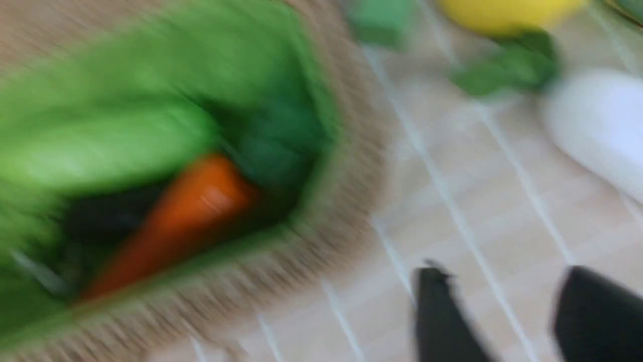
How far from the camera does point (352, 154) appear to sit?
194 mm

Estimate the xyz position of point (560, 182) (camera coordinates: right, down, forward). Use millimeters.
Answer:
(156, -3, 302)

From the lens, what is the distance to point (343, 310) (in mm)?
304

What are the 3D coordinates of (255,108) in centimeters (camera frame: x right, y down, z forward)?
(-4.2, -4.8, 27.7)

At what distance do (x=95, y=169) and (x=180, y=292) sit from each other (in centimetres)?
11.7

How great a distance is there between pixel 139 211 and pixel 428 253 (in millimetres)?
184

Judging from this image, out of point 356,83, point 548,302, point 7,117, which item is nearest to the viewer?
point 548,302

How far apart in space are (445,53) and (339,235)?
0.20 m

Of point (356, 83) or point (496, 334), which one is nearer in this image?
point (356, 83)

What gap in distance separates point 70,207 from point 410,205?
8.51 inches

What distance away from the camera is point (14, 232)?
291mm

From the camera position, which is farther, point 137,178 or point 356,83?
point 137,178

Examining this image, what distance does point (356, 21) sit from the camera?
313mm

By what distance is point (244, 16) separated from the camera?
251mm

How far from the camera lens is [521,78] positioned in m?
0.28

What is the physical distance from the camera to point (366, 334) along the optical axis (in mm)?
299

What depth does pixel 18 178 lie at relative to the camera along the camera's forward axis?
0.27 m
